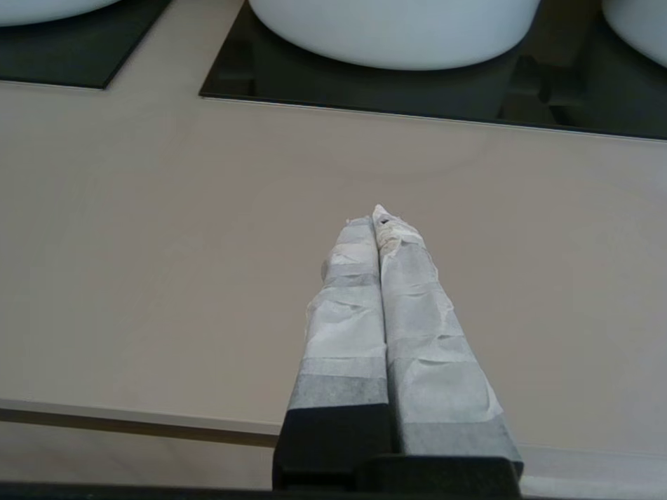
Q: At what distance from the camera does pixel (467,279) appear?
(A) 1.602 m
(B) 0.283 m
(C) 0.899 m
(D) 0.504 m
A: (B)
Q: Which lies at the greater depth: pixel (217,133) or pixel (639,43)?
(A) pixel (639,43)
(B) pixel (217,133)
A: (A)
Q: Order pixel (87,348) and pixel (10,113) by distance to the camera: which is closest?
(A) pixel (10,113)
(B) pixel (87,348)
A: (B)
